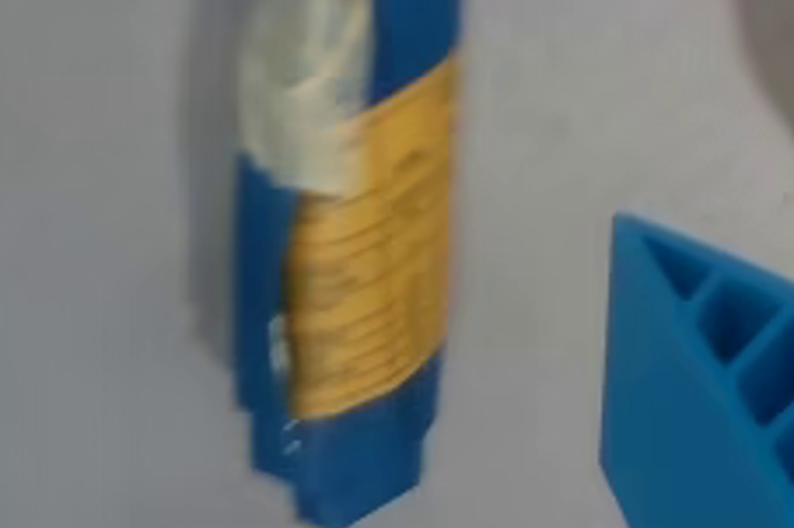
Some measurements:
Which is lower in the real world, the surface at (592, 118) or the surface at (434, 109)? the surface at (592, 118)
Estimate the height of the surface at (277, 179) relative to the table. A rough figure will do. roughly 3 cm
